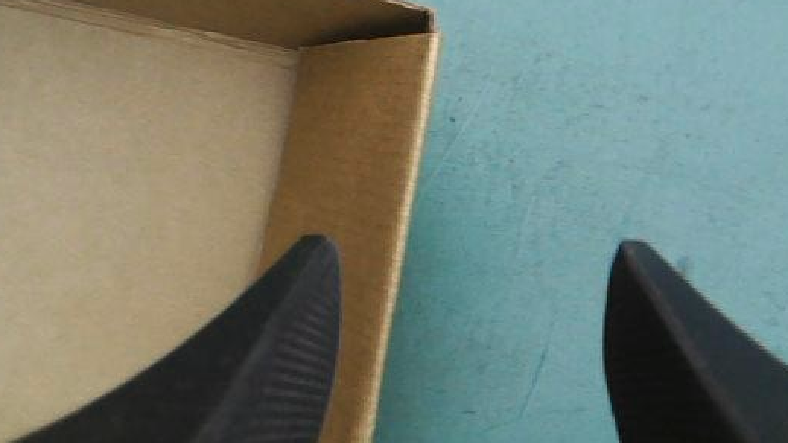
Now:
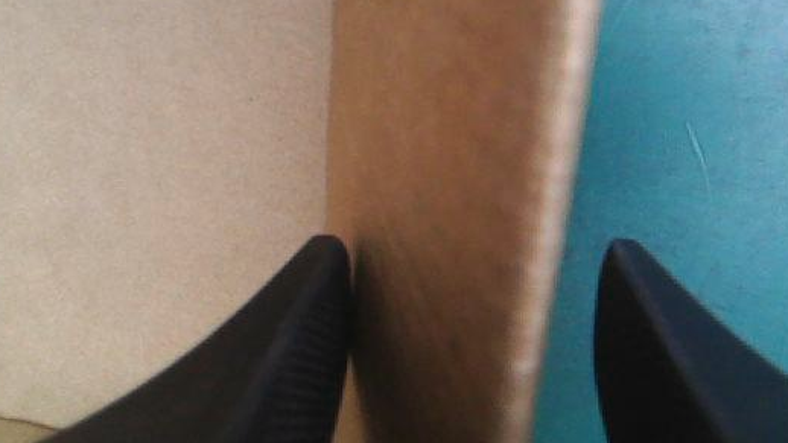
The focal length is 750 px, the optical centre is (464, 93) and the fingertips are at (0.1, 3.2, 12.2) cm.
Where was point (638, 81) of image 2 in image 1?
[440, 214]
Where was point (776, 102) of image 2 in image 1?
[504, 228]
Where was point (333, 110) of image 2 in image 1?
[271, 224]
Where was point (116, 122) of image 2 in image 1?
[134, 231]
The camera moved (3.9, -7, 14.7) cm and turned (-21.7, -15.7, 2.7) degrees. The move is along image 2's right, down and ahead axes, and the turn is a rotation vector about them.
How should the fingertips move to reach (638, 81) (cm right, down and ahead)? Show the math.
In image 1: (440, 214)
Lens distortion: small
Corrected for the turn = (440, 214) rotated by (21.7, 15.7, -2.7) degrees = (652, -80)
Shift in y = -80 − 81 = -161 px
Pixels from centre = -80 − 93 = -173 px
Depth = (focal length × move down − pixels from centre × move ahead) ÷ shift = (750 × (-7) − (-173) × 14.7) ÷ (-161) = (-5250 − (-2543.1)) ÷ (-161) = -2706.9 ÷ (-161) = 16.8 cm
Right of the camera = (x − centre x) × depth ÷ focal length = (638 − 464) × 16.8 ÷ 750 = 3.9 cm
Down from the camera = (y − centre y) × depth ÷ focal length = (81 − 93) × 16.8 ÷ 750 = -0.3 cm
From the fingertips = (right, down, depth) − fingertips = (3.9, -0.3, 16.8) − (0.1, 3.2, 12.2) = (3.8, -3.5, 4.6) cm
Would closing now pinch that exact spot? no
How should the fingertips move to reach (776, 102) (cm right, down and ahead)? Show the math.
In image 1: (504, 228)
Lens distortion: small
Corrected for the turn = (504, 228) rotated by (21.7, 15.7, -2.7) degrees = (722, -69)
Shift in y = -69 − 102 = -171 px
Pixels from centre = -69 − 93 = -162 px
Depth = (focal length × move down − pixels from centre × move ahead) ÷ shift = (750 × (-7) − (-162) × 14.7) ÷ (-171) = (-5250 − (-2381.4)) ÷ (-171) = -2868.6 ÷ (-171) = 16.8 cm
Right of the camera = (x − centre x) × depth ÷ focal length = (776 − 464) × 16.8 ÷ 750 = 7.0 cm
Down from the camera = (y − centre y) × depth ÷ focal length = (102 − 93) × 16.8 ÷ 750 = 0.2 cm
From the fingertips = (right, down, depth) − fingertips = (7.0, 0.2, 16.8) − (0.1, 3.2, 12.2) = (6.9, -3.0, 4.6) cm
Would closing now pinch that exact spot? no
